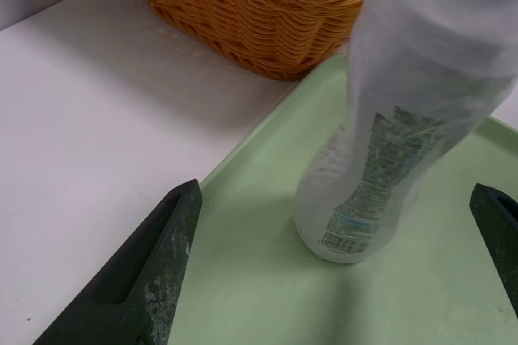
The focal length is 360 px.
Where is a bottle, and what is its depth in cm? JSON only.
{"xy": [441, 52], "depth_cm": 7.4}
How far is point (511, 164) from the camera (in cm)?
22.6
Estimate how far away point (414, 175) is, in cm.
11.0
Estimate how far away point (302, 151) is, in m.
0.204
